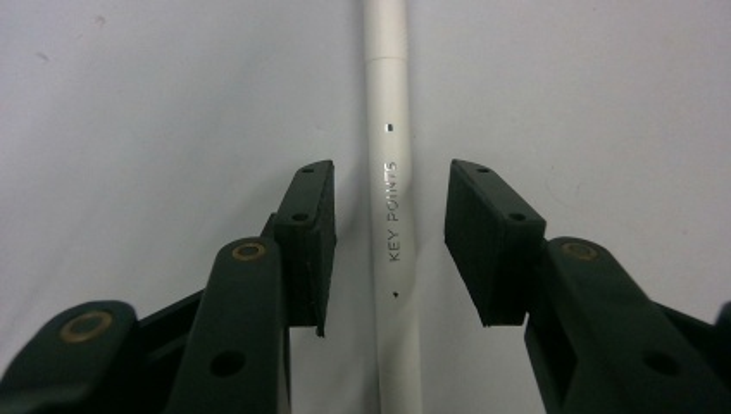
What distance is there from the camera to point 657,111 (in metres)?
0.127

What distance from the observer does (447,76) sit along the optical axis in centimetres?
12.1

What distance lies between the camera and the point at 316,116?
0.118 metres

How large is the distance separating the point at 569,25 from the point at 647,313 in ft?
0.346

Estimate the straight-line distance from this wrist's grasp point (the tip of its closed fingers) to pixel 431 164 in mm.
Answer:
22

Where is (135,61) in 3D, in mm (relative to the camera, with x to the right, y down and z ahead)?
(-70, -45, 113)

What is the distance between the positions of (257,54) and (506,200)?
0.087m

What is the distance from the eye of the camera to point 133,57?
113mm

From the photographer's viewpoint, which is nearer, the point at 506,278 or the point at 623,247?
the point at 506,278

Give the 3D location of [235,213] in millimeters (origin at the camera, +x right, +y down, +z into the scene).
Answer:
(-41, 2, 117)

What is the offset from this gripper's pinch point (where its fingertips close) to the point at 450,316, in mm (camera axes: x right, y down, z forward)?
(18, 34, 12)

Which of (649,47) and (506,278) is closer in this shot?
(506,278)

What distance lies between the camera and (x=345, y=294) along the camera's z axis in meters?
0.121

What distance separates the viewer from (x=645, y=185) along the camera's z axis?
0.128 m

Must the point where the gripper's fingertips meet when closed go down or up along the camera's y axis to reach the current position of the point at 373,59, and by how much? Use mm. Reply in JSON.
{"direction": "up", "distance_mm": 45}

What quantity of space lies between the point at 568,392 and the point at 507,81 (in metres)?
0.096

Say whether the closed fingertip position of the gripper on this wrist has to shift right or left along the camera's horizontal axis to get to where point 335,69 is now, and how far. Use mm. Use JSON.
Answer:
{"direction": "left", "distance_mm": 19}

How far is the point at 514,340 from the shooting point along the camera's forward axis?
0.412ft

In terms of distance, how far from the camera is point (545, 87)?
0.124 m

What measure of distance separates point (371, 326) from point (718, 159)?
0.133 metres

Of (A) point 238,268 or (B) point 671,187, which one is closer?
(A) point 238,268

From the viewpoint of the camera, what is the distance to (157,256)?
11.6 cm

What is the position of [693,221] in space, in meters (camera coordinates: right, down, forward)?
(0.115, 0.005, 0.130)

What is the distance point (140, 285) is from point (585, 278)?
0.120 metres

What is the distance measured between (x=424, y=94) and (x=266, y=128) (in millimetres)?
52
